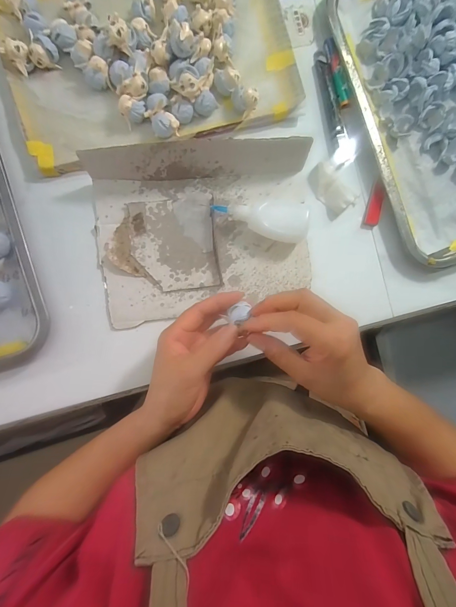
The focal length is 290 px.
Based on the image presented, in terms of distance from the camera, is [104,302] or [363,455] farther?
[104,302]

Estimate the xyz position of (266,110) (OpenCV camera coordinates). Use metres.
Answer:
(0.044, -0.219, 0.332)

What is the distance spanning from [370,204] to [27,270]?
38.8cm

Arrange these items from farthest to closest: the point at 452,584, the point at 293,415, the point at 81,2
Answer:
the point at 81,2, the point at 293,415, the point at 452,584

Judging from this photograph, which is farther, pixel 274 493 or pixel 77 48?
pixel 77 48

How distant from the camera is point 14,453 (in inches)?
39.94

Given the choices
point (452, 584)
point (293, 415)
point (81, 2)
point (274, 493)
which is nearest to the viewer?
point (452, 584)

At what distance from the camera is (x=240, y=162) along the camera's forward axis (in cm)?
31.3

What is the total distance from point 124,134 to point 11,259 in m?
0.184

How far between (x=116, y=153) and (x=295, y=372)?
266mm

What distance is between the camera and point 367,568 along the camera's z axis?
0.180 meters

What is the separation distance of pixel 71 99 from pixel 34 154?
0.252 ft

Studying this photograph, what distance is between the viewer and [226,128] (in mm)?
329

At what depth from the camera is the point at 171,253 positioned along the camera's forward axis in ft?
1.077

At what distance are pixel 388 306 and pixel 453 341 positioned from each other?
518mm

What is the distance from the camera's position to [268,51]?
13.04 inches

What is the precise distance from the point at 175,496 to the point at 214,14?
462 mm

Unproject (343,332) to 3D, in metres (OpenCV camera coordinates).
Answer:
(0.091, 0.022, 0.230)

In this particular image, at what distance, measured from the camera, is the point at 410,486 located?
242 millimetres

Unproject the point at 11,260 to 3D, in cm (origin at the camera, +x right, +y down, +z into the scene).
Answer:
(-23.1, -4.6, 31.2)

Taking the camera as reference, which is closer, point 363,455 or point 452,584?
point 452,584

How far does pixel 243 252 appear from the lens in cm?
33.7

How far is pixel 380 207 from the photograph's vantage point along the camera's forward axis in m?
0.343
